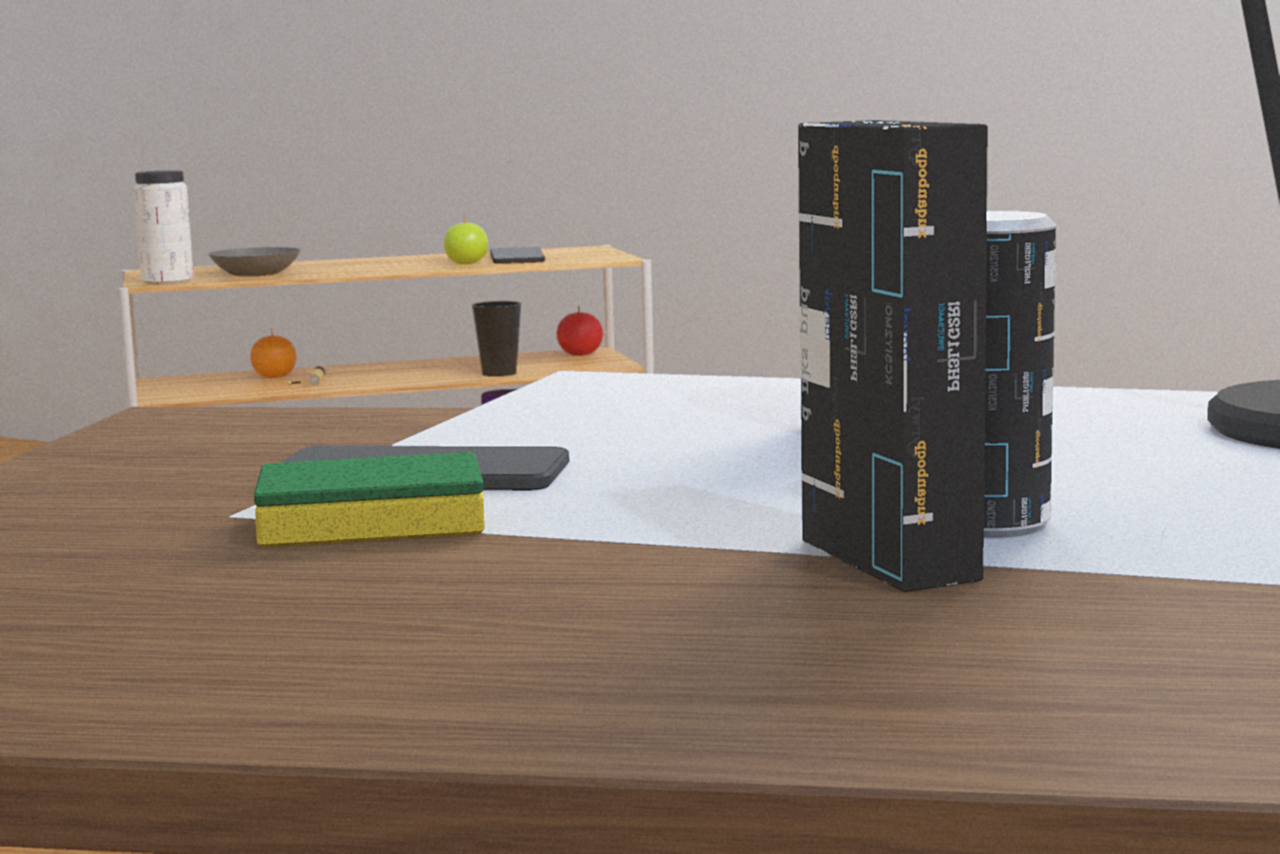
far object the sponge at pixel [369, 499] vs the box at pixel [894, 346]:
sponge
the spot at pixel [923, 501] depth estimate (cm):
69.5
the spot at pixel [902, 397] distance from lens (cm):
68.4
